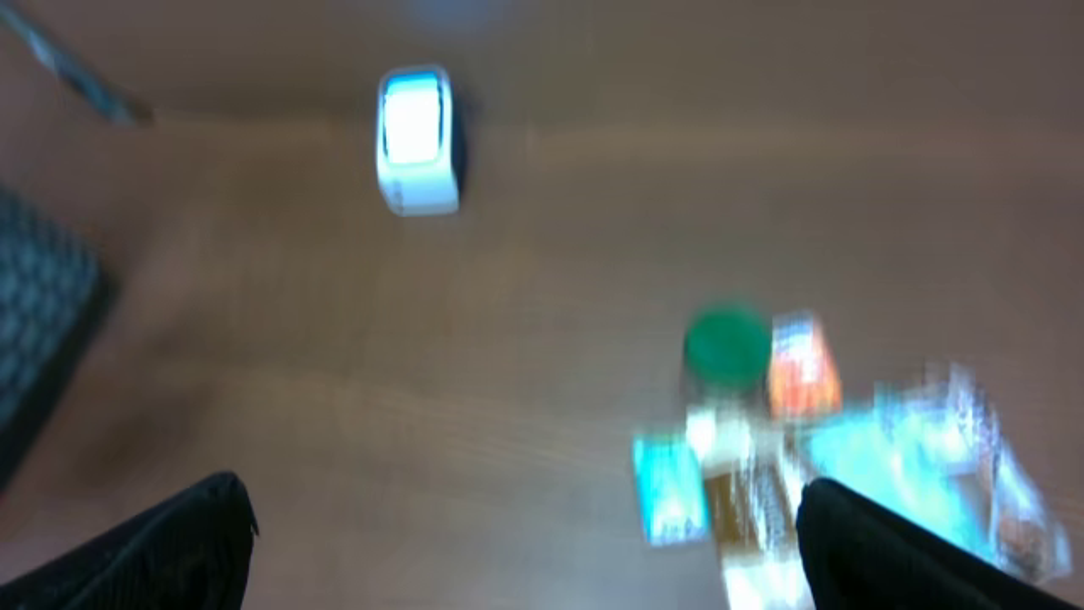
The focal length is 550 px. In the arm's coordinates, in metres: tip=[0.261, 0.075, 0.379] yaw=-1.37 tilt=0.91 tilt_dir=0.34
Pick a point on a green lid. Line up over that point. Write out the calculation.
Green lid: at (729, 336)
Spot straight below the gripper: (627, 563)
Offset right in the image ≈ 0.091 m
Offset up in the image ≈ 0.157 m
Image right, in the arm's axes = (cos(yaw), sin(yaw)) = (cos(-1.37), sin(-1.37)) = (0.199, -0.980)
Image up, in the arm's axes = (-sin(yaw), cos(yaw)) = (0.980, 0.199)
Move = offset right · image right + offset up · image up = 0.091 · (0.199, -0.980) + 0.157 · (0.980, 0.199) = (0.172, -0.058) m
Goal = tip + move = (0.261, 0.075) + (0.172, -0.058) = (0.433, 0.017) m
Distance to move = √(0.172² + (-0.058)²) = 0.182 m
Lined up before moving (within 0.02 m)? 0.182 ≥ 0.02, so no
